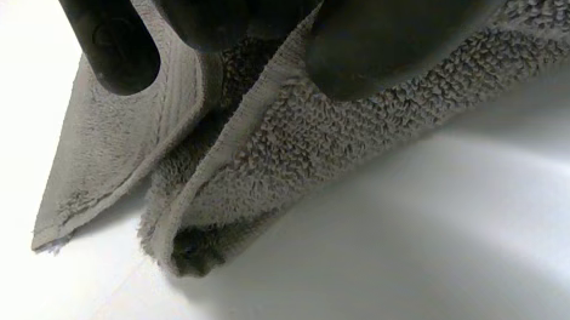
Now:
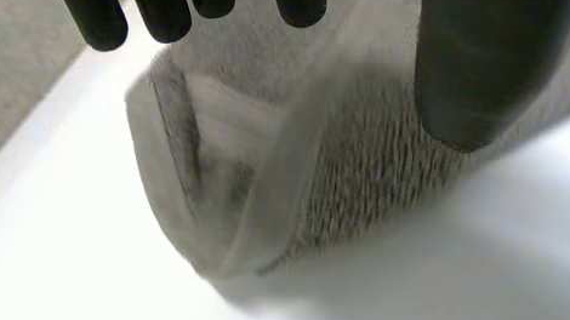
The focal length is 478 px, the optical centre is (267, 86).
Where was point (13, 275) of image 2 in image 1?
out of view
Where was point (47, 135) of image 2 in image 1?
out of view
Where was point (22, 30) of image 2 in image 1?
out of view
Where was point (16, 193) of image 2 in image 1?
out of view
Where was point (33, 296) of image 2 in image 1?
out of view
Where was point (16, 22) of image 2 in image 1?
out of view
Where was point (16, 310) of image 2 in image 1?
out of view
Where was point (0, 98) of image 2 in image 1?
out of view
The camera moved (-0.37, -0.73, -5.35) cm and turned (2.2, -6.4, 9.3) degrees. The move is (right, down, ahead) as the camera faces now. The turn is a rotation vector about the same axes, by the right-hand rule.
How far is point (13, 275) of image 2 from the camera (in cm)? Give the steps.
In image 1: out of view, so can't triangulate
Depth ≈ 38.3 cm
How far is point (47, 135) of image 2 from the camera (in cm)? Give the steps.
In image 1: out of view, so can't triangulate
Depth ≈ 54.4 cm
